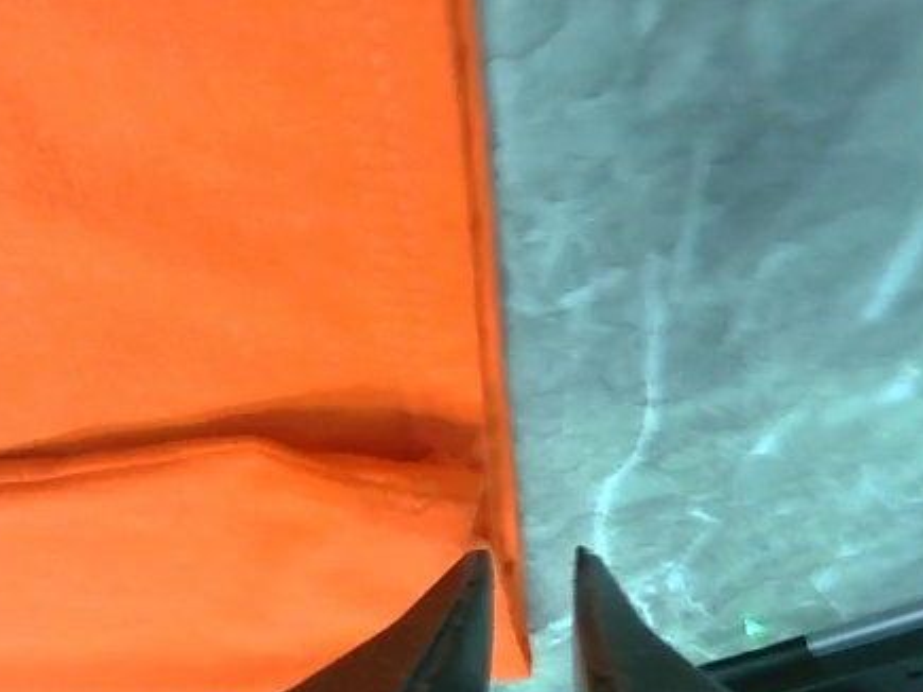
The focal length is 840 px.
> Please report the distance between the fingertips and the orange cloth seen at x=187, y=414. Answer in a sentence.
The separation between the fingertips and the orange cloth seen at x=187, y=414 measures 79 mm.
